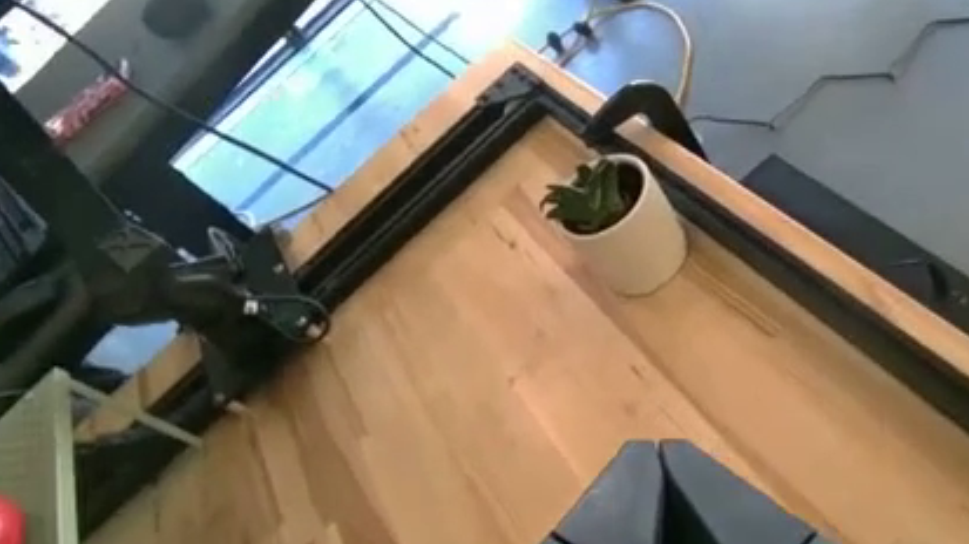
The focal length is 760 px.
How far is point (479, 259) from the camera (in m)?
0.682
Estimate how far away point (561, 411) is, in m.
0.545
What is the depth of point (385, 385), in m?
0.656
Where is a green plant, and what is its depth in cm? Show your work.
Pixel: (587, 202)
Edge pixels: (550, 218), (625, 180)
Apparent span = √((625 - 550)² + (218 - 180)²) = 84 px
Real span ≈ 5.9 cm
Depth = focal length × real span / apparent span = 760 × 5.9 / 84 = 53.4 cm
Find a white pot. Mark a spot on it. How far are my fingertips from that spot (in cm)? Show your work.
Where the fingertips would meet: pixel (667, 466), depth ≈ 10.9 cm
White pot: pixel (634, 254), depth ≈ 53.2 cm
Ahead = object depth - fingertip depth = 53.2 - 10.9 = 42.3 cm
Right of the fingertips ≈ 1.8 cm
Down from the fingertips ≈ -7.7 cm
Total distance = √(ahead² + right² + down²) = √(42.3² + 1.8² + (-7.7)²) = 43.0 cm
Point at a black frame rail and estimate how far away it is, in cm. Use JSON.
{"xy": [519, 99], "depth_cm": 75.3}
